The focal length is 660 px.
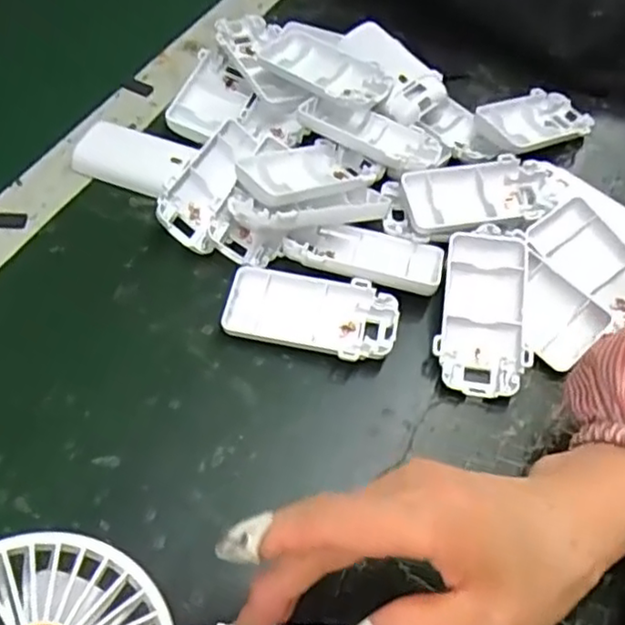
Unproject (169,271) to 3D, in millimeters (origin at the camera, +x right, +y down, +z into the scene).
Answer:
(-85, -25, 396)

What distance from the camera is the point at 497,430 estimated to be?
352mm

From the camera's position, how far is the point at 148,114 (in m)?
0.478

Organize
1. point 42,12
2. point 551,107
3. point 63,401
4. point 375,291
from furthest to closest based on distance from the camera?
1. point 42,12
2. point 551,107
3. point 375,291
4. point 63,401

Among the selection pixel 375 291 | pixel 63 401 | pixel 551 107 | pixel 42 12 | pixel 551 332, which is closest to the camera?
pixel 63 401

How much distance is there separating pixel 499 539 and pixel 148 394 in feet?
0.655

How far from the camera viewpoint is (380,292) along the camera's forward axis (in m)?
0.377

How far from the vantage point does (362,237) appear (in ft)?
1.348

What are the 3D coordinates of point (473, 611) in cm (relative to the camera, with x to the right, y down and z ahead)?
(5.3, 9.9, 22.0)

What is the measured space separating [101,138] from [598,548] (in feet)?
1.246

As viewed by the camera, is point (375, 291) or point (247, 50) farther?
point (247, 50)

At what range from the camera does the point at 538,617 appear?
223 mm

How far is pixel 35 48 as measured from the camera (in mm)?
1326

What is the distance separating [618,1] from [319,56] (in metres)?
0.238

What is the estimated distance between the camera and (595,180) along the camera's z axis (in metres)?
0.461

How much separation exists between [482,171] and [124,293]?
9.35 inches

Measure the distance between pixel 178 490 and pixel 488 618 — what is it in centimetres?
16.2

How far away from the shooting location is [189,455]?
33.4 centimetres

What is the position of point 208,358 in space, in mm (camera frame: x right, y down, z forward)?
(-57, 25, 364)

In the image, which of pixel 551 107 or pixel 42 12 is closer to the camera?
pixel 551 107

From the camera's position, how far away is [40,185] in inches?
16.76

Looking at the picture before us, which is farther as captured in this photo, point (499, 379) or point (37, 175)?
point (37, 175)

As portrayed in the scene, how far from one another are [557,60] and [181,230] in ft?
1.076
